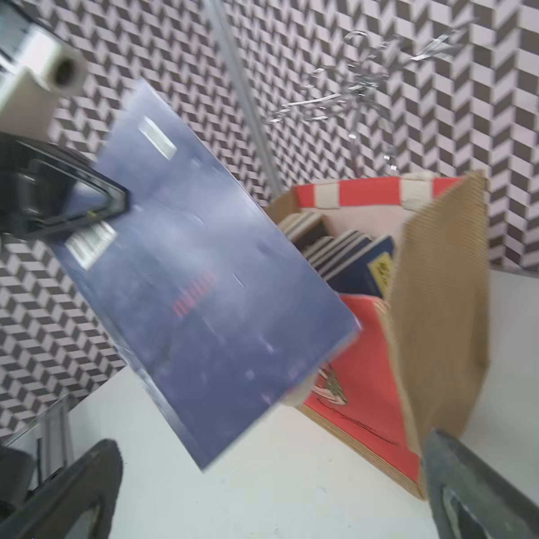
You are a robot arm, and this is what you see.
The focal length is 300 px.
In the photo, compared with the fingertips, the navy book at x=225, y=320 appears higher.
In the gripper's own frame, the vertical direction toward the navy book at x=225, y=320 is down.
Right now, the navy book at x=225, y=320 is 11.3 cm from the gripper tips.
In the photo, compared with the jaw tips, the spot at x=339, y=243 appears higher.
